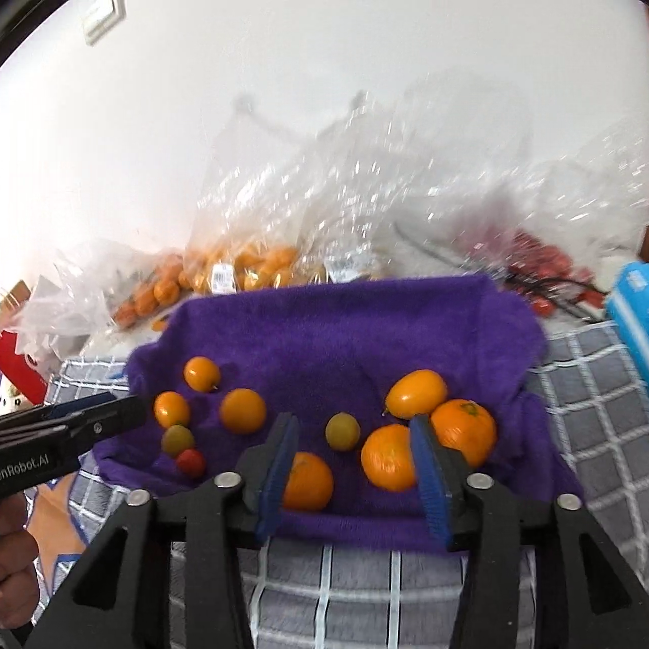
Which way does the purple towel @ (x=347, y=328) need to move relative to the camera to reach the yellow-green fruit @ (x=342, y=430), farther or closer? closer
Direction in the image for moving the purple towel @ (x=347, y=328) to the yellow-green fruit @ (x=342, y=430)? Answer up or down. down
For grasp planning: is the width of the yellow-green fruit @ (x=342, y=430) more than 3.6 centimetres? No.
